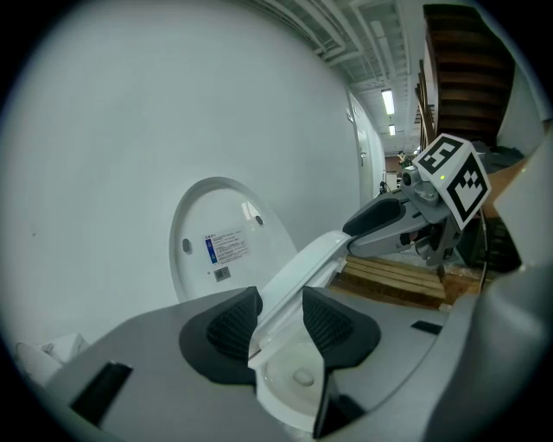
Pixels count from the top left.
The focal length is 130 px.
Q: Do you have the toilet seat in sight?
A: yes
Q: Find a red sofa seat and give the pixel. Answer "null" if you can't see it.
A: null
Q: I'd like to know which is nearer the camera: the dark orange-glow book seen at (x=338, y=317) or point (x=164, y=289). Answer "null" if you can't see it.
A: null
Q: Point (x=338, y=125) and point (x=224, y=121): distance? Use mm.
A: 1296
